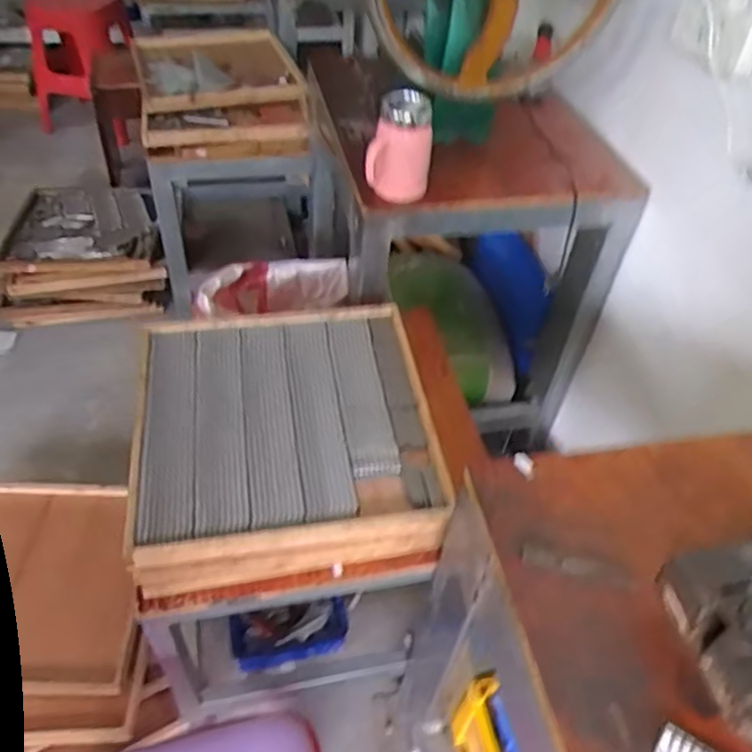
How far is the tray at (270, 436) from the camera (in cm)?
90.7
